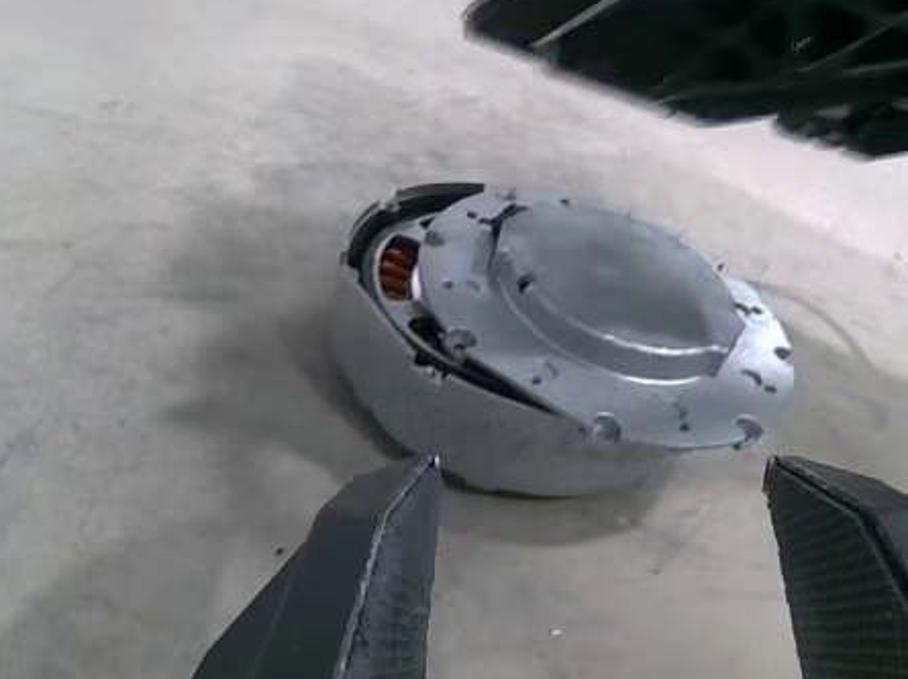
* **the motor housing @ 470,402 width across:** 10.0 centimeters
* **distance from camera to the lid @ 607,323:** 16.1 centimeters
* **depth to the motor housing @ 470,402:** 15.0 centimeters
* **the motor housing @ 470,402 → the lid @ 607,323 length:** 3.3 centimeters
